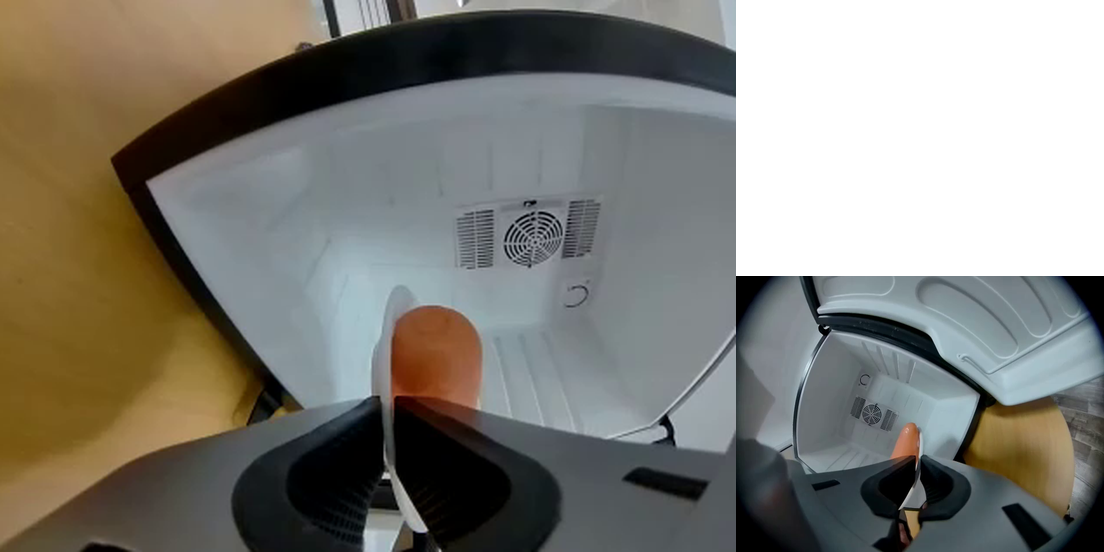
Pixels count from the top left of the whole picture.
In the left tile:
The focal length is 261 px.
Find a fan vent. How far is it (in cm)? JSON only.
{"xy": [532, 235], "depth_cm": 31.7}
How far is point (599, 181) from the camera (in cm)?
26.6
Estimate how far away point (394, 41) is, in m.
0.07
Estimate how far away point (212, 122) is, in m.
0.08
